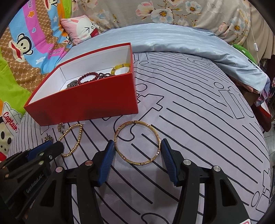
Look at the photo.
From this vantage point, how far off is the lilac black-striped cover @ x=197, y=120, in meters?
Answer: 0.136
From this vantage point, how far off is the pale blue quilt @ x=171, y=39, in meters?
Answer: 0.349
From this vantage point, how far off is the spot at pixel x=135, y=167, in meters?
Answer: 0.111
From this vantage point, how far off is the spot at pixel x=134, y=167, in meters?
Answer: 0.112
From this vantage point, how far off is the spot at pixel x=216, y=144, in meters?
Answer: 0.110
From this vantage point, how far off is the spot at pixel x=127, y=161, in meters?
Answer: 0.116
